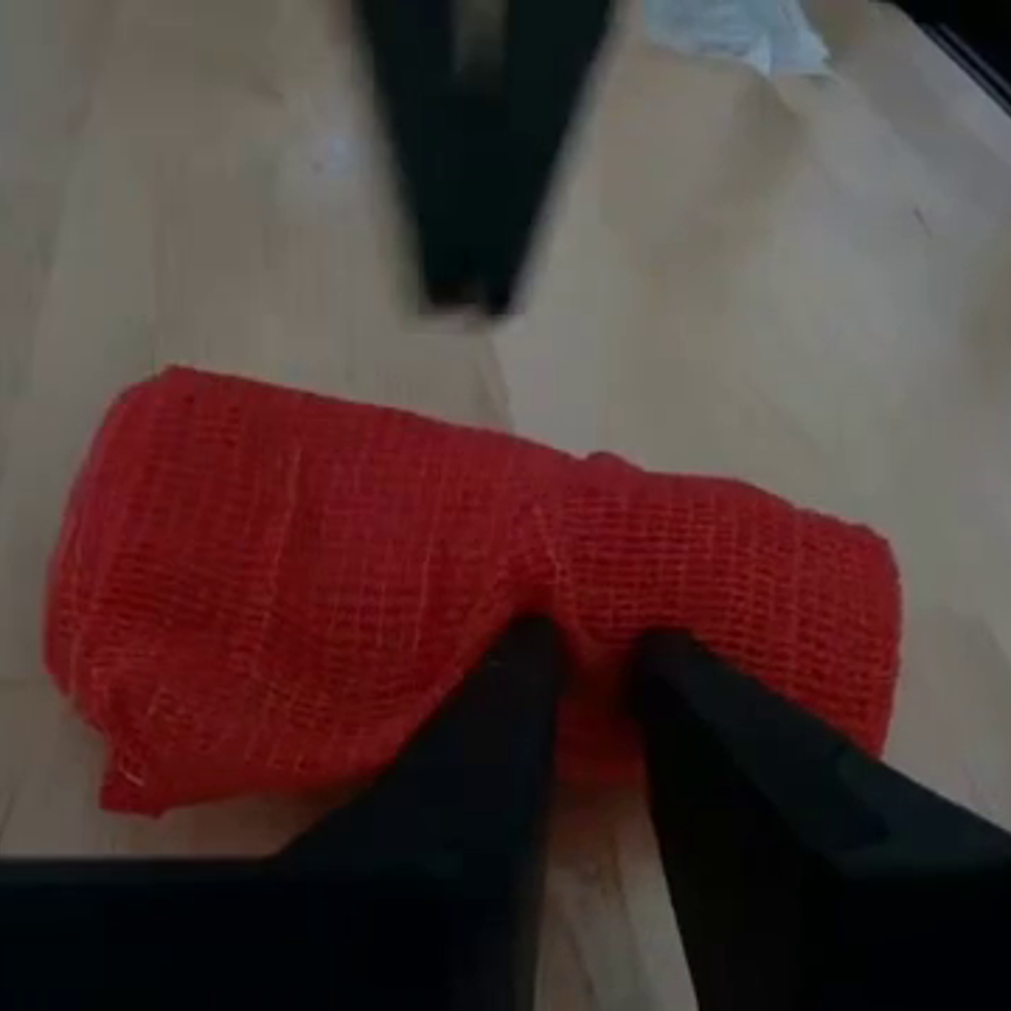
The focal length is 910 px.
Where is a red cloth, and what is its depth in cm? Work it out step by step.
Pixel: (313, 543)
Edges: (47, 597), (885, 542)
Span in the image = sqrt((885 - 47)^2 + (597 - 542)^2) = 840 px
Actual span ≈ 10.8 cm
Depth = focal length * actual span / span in the image = 910 * 10.8 / 840 = 11.7 cm
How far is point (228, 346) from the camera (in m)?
0.17
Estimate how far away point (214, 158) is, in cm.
20.9
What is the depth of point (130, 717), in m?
0.10
